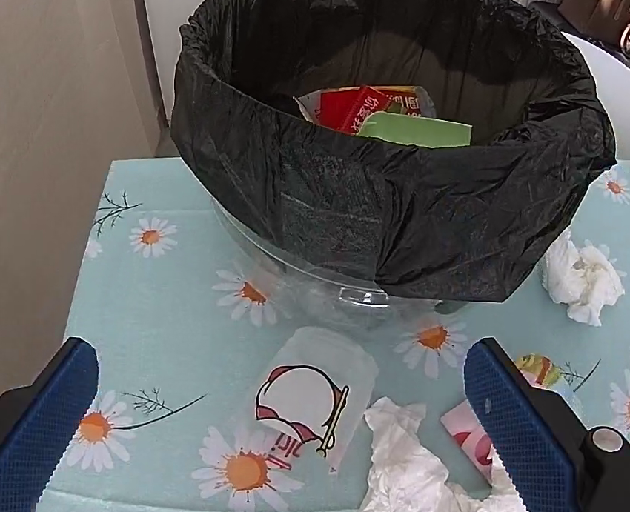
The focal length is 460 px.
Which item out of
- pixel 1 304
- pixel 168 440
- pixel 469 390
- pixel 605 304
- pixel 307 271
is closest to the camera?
pixel 469 390

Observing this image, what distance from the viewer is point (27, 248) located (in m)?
0.576

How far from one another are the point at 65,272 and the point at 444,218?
719 mm

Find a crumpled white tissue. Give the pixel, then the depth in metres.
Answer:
(429, 489), 0.243 metres

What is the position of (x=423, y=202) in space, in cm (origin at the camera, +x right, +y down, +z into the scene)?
(4.2, -2.0, 17.1)

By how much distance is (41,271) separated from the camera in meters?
0.622

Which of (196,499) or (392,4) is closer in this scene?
(196,499)

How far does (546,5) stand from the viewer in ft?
3.189

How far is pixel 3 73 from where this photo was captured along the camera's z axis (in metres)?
0.480

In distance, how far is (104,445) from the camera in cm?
26.1

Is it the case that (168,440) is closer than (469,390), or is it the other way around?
(469,390)

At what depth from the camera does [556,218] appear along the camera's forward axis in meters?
0.189

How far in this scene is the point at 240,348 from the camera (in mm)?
312

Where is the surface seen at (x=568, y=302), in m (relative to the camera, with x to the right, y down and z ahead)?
(0.200, 0.040, 0.321)

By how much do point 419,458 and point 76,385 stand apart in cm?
21.4

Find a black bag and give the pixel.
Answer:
[392, 118]

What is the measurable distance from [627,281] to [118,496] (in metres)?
0.450

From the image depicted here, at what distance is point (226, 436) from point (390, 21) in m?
0.335

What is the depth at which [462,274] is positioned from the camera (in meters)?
0.200
